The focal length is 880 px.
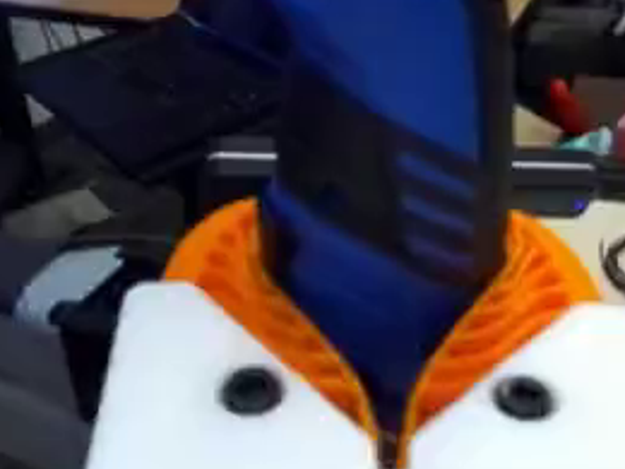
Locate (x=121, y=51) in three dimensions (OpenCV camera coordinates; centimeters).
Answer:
(-23.3, -22.5, 107.7)

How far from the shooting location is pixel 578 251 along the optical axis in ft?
2.396

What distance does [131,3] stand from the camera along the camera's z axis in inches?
63.93

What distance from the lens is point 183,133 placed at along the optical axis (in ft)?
2.925

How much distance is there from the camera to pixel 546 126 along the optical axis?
1.000 m

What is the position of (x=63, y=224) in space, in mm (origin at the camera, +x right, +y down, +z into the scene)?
(-648, -30, 2358)

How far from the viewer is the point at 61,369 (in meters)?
0.391

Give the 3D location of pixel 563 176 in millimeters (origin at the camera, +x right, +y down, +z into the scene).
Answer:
(81, -18, 277)

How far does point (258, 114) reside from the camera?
0.917 metres

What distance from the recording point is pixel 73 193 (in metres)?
2.473

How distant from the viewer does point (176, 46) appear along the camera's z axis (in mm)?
1073

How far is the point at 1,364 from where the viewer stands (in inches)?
16.22
